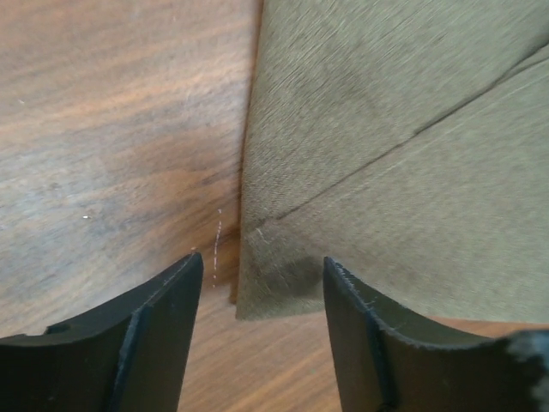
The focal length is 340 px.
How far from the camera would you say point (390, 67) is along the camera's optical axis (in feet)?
0.62

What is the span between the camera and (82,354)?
0.06m

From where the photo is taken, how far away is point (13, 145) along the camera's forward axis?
0.497 feet

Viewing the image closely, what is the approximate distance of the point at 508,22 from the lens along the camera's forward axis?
0.20 metres

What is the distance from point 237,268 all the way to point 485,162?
0.570 feet

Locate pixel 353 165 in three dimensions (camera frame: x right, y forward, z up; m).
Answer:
(0.043, 0.194, 0.025)

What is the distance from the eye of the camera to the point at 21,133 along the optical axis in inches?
5.97

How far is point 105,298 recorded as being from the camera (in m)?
0.17

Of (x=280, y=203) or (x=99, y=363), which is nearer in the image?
(x=99, y=363)

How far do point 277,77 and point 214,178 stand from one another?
63mm

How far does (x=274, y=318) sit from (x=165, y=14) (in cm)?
17.1

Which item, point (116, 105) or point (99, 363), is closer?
point (99, 363)

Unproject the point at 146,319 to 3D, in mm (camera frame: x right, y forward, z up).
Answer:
(-34, 85, -28)

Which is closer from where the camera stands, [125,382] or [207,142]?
[125,382]

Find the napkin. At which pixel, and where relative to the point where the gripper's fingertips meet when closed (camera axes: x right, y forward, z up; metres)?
[386,172], offset (0.072, 0.052, 0.046)

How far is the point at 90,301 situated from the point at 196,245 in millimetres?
61

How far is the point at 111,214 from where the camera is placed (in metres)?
0.17

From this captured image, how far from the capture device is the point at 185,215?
6.95 inches
